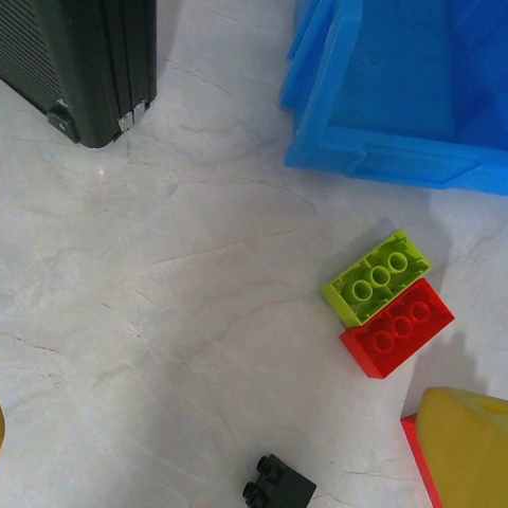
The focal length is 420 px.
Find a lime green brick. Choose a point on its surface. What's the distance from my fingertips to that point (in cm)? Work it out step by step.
Where the fingertips would meet: pixel (209, 412), depth ≈ 9.3 cm
Lime green brick: pixel (377, 279), depth ≈ 26.7 cm
Ahead = object depth − fingertip depth = 26.7 − 9.3 = 17.4 cm
Right of the fingertips ≈ 11.0 cm
Down from the fingertips ≈ -1.9 cm
Distance = √(ahead² + right² + down²) = √(17.4² + 11.0² + (-1.9)²) = 20.7 cm
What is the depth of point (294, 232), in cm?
28.5
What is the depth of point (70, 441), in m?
0.237
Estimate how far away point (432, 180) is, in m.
0.272
